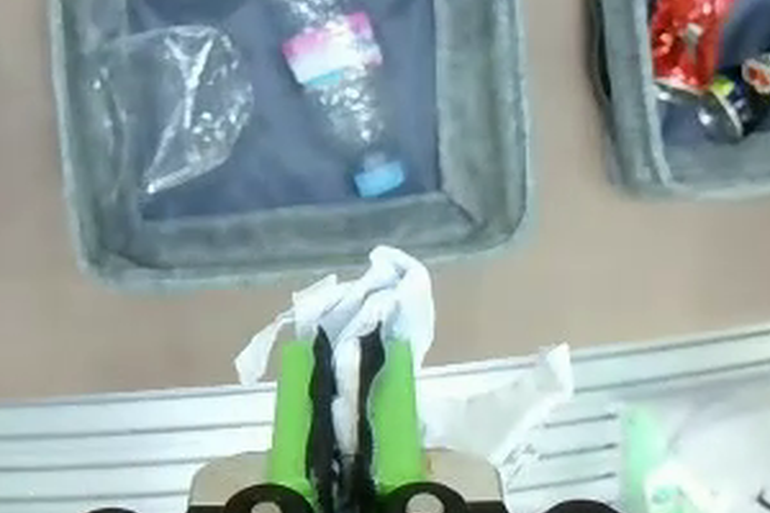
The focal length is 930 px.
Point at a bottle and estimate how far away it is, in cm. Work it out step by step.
Location: (329, 44)
Edges: (301, 86), (381, 52)
Span in the image = √((381 - 301)² + (86 - 52)²) = 87 px
Real span ≈ 5.5 cm
Depth = focal length · real span / span in the image = 930 · 5.5 / 87 = 58.8 cm
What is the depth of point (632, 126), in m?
0.600
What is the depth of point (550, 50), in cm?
64.3
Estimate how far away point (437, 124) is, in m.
0.632
